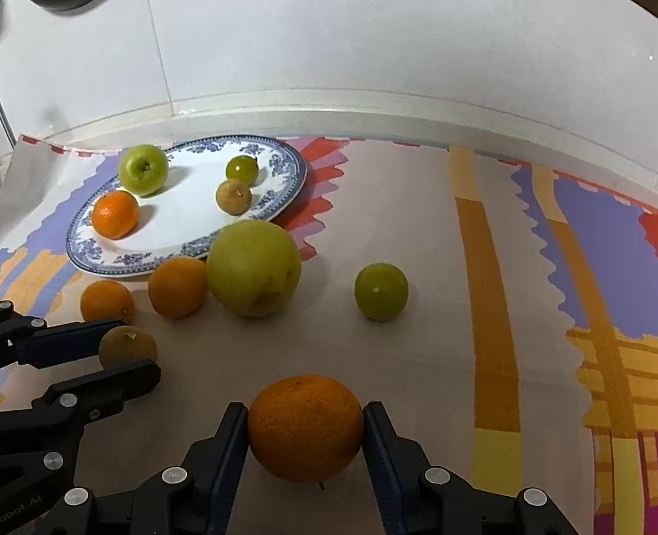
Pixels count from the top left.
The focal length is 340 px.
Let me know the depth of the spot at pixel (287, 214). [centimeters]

Approximately 25.1 centimeters.

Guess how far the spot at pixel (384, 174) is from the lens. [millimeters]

292 millimeters or so.

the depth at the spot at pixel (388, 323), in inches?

I'd estimate 6.9 inches.

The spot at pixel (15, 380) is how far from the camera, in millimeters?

143 millimeters or so.

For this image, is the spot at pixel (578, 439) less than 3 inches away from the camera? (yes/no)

No.

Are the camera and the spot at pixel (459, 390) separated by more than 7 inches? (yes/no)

No.

